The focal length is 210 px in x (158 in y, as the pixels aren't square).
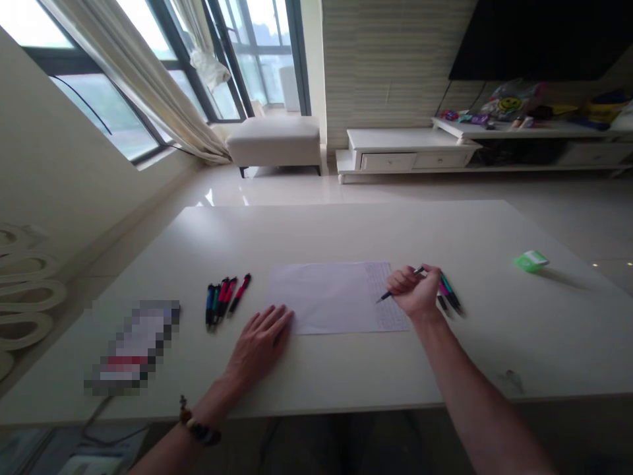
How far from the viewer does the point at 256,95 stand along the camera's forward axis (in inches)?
138.58

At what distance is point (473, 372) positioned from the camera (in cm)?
27.7

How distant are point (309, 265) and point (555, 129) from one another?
7.429 feet

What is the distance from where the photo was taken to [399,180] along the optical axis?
1.641m

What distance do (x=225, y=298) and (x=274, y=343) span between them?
0.186 metres

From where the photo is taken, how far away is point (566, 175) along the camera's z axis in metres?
1.345

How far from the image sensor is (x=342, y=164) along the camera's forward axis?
1599 mm

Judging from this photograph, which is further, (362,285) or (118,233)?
(118,233)

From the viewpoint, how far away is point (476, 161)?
1.524 m

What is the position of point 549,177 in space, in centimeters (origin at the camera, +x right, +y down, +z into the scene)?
(176.6, -60.7, 139.3)

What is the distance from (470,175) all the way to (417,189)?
42.3 centimetres

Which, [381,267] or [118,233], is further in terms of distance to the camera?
[118,233]

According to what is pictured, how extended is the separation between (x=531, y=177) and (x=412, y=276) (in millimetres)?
1941

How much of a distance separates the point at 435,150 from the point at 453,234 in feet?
3.042

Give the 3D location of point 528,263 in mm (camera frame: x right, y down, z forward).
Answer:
(523, 86, 465)

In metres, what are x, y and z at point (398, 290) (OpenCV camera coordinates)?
(0.153, 0.130, 0.376)

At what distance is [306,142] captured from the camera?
1.457 m

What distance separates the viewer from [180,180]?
68.41 inches

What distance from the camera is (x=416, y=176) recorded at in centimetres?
160.8

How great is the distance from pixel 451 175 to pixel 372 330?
5.768ft
